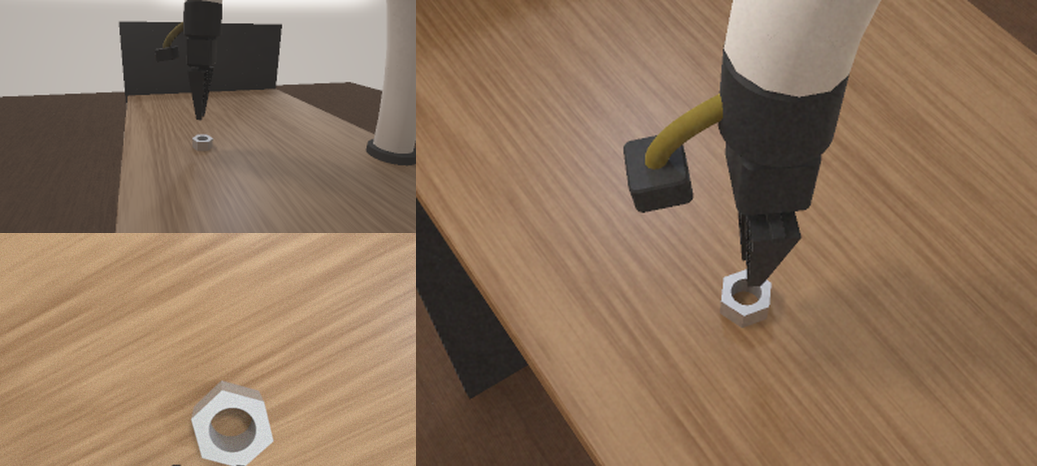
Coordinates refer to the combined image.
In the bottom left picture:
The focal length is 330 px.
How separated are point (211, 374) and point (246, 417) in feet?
0.108

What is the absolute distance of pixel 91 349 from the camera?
0.608 ft

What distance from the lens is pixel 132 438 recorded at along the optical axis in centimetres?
19.3

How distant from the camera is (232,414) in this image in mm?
189

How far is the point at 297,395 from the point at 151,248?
11.5 centimetres

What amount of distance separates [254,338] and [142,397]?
72 mm

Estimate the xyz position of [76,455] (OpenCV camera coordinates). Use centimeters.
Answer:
(-7.8, 6.4, 19.6)

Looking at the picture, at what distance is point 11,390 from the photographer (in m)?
0.190

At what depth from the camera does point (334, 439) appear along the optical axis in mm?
190

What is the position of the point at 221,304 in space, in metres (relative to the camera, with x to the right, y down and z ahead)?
(0.007, -0.025, 0.179)

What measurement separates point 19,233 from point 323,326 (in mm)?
171

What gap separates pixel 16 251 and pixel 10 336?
0.153 ft

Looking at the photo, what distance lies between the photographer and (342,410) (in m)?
0.187

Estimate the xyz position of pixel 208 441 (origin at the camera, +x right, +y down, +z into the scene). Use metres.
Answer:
(0.000, 0.048, 0.170)

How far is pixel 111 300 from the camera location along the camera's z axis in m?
0.181

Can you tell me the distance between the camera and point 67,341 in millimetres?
185

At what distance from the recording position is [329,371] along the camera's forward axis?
18.4 cm
